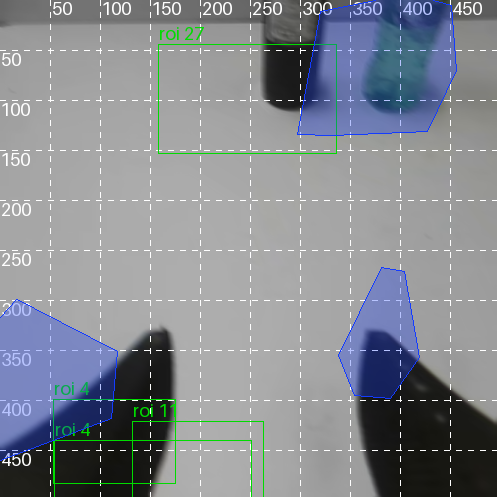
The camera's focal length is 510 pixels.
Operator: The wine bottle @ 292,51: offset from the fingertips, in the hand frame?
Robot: Right by 0.031 m / up by 0.058 m / forward by 0.414 m.
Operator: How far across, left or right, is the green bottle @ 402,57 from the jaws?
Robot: Right by 0.136 m.
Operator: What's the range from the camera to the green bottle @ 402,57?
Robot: 0.491 m.
